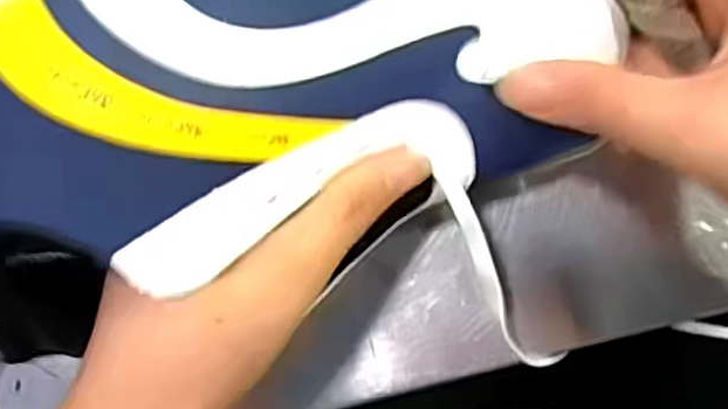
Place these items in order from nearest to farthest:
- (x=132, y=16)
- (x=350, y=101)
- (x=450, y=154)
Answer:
1. (x=132, y=16)
2. (x=350, y=101)
3. (x=450, y=154)

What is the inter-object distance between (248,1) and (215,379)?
4.03 inches

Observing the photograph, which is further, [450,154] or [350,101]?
[450,154]

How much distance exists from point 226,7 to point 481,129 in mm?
91

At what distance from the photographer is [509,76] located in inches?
8.72

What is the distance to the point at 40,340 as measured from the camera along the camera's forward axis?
0.23 m

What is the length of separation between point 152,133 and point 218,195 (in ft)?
0.08

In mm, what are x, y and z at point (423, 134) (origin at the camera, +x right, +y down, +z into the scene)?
(18, -21, 229)

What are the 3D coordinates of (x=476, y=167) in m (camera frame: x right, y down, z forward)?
(0.037, -0.012, 0.244)

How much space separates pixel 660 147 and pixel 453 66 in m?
0.07

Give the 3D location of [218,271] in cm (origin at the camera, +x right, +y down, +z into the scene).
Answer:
(-4.0, 1.8, 19.6)

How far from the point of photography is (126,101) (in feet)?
0.61

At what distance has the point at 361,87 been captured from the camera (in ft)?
0.70

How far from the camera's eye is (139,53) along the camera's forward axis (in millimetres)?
189

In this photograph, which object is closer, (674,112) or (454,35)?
(674,112)

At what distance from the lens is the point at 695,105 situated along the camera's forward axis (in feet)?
0.63

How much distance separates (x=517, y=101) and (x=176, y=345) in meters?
0.12

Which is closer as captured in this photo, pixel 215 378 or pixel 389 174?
pixel 215 378

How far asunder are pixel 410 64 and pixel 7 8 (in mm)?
111

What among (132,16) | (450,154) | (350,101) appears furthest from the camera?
(450,154)

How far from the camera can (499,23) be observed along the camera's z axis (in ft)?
0.74

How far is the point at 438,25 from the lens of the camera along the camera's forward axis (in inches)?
8.61

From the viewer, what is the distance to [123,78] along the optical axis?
187 mm
